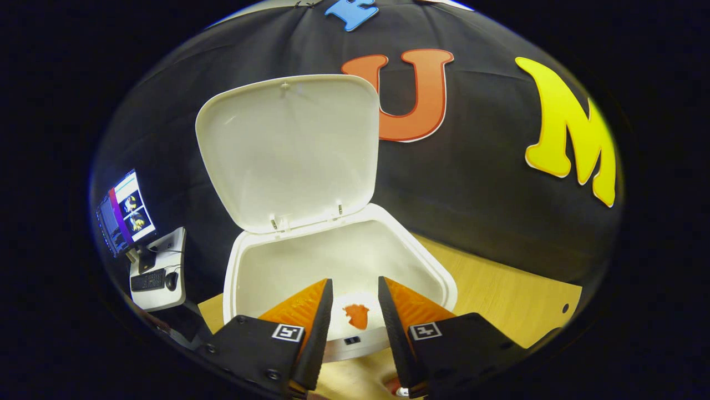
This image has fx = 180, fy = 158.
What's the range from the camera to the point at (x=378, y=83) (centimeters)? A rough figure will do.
36

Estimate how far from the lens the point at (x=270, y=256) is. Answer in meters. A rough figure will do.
0.21

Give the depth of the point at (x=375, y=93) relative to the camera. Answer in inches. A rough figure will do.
6

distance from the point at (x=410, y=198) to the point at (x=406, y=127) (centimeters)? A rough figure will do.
21

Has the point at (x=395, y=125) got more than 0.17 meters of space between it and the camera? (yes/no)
Yes

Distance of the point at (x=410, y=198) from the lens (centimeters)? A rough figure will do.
46

